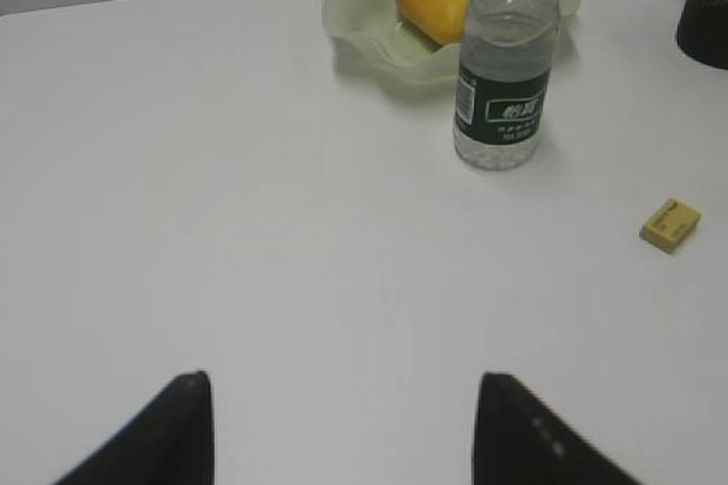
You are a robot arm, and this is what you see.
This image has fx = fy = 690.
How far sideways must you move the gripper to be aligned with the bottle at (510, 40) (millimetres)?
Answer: 104 to the right
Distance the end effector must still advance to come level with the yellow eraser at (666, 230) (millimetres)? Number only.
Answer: 301
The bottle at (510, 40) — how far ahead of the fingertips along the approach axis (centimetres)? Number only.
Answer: 32.9
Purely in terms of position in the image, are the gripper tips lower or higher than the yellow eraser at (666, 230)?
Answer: lower
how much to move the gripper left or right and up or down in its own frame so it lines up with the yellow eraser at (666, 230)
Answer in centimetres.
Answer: 20.3 to the right, 7.3 down
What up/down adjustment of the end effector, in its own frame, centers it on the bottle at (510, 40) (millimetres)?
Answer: 37 up
